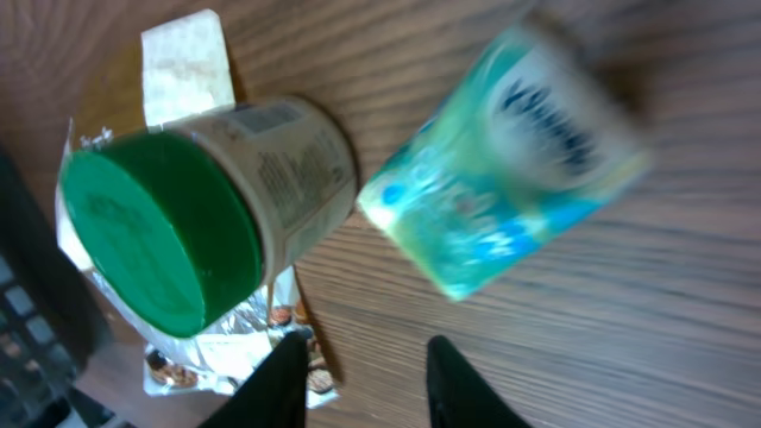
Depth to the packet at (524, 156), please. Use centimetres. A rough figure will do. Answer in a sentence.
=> The packet at (524, 156) is at a depth of 10 centimetres.
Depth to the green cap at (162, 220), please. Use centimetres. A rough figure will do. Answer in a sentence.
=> The green cap at (162, 220) is at a depth of 10 centimetres.
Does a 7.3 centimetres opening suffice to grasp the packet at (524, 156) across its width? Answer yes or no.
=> Yes.
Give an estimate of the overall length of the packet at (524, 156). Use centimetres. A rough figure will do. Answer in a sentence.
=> The length of the packet at (524, 156) is about 7 centimetres.
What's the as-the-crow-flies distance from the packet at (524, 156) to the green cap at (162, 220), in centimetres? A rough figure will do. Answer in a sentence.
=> As the crow flies, the packet at (524, 156) to the green cap at (162, 220) is 9 centimetres.
